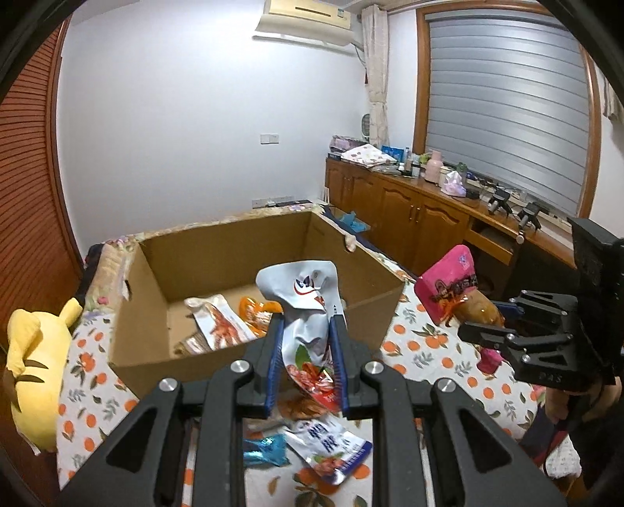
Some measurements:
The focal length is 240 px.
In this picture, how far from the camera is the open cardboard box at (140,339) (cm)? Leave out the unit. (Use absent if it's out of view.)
20.9
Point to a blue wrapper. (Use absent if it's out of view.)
(265,454)
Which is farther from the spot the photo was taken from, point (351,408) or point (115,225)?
point (115,225)
